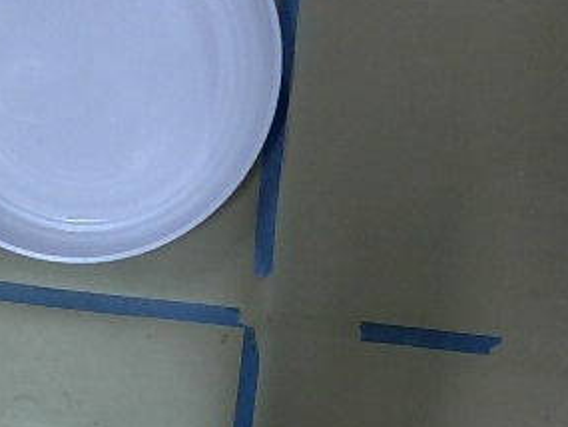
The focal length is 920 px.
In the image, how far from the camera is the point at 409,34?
1.630 feet

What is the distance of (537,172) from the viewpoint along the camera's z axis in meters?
0.500

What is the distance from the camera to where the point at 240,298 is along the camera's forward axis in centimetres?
48.7

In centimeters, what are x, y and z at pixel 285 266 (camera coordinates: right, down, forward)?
(0.1, 2.8, 48.9)

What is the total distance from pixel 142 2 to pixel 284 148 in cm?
10.4

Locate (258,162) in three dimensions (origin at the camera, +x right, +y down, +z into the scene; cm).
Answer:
(-1.4, -2.6, 48.9)

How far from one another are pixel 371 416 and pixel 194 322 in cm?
10.8

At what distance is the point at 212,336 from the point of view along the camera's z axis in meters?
0.486

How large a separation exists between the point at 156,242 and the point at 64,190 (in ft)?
0.195

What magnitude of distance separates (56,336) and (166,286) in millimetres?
64

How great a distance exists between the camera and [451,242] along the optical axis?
1.627 feet

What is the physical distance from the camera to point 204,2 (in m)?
0.482

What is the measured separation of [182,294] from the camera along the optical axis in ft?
1.593

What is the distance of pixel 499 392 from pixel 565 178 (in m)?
0.118

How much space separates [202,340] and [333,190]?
0.345ft

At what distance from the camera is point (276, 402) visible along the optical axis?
48.7 centimetres

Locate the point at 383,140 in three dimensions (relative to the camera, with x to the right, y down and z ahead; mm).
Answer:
(52, -37, 494)

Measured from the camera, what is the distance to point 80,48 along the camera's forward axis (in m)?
0.480
